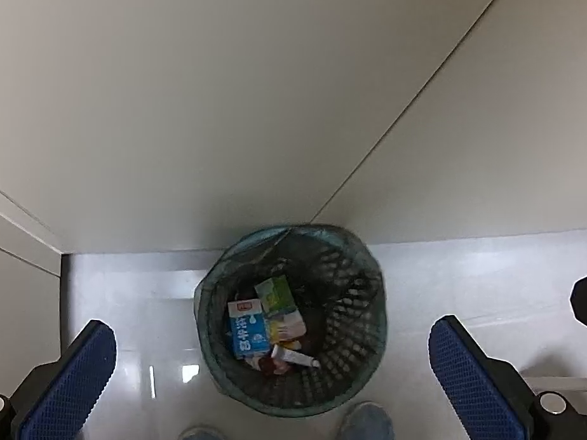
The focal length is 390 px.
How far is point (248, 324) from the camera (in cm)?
71.5
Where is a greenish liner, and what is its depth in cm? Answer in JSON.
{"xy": [275, 239], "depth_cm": 58.2}
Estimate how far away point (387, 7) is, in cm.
17.3
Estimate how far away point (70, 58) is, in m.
0.19
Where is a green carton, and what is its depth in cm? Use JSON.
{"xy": [277, 296], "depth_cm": 73.2}
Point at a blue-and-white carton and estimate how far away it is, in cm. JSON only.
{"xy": [248, 331], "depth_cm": 71.1}
